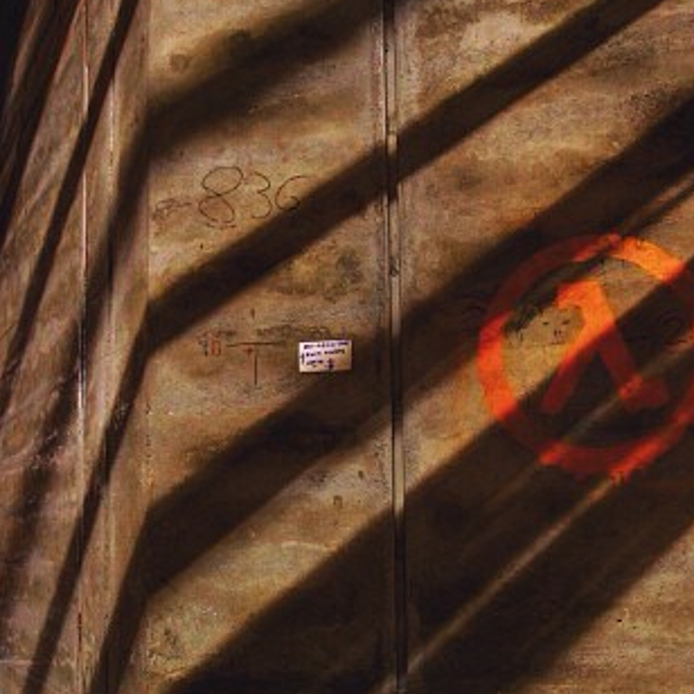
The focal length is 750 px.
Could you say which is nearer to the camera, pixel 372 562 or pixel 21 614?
pixel 372 562

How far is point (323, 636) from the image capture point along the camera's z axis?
3.23 meters

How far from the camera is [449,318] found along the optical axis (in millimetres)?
3456

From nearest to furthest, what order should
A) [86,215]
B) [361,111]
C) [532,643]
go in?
[532,643]
[361,111]
[86,215]

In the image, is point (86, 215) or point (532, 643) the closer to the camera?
point (532, 643)

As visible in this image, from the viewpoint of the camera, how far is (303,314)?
11.7 ft

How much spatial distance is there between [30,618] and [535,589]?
3317 millimetres

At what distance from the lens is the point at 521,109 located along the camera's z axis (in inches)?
141

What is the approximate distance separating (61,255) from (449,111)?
8.74ft

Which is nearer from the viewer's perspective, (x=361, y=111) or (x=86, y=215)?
(x=361, y=111)

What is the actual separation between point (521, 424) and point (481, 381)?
0.26 m

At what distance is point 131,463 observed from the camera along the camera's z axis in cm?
366

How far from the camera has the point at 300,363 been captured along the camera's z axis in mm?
3519

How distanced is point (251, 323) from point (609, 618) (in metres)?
2.06

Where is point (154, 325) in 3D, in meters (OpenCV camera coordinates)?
(-0.93, -0.09, 3.63)

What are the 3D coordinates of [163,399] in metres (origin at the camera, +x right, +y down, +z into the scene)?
(-0.88, 0.26, 3.55)

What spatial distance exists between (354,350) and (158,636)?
1605 mm

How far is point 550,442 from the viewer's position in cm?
329

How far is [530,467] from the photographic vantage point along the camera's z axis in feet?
10.7

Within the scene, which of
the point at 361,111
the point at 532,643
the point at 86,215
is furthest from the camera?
the point at 86,215

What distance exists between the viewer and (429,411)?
3380 mm

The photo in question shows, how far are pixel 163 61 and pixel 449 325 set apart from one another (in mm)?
1935

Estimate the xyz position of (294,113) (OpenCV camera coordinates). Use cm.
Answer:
(-26, -109, 376)
